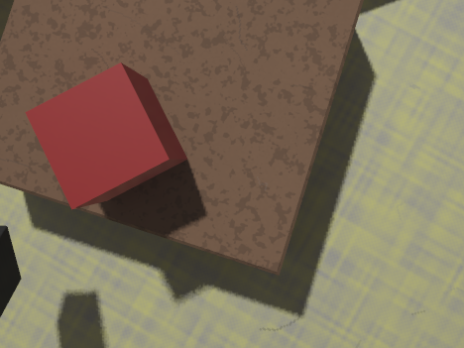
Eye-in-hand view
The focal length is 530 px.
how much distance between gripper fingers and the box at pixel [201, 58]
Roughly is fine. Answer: 2 inches
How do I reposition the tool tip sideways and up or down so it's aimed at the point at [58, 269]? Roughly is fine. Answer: 2 inches to the left, then 1 inch down
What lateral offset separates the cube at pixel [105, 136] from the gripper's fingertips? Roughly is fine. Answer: 1 inch to the left
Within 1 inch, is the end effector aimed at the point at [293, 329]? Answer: No
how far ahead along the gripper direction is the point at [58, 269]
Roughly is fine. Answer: 1 inch
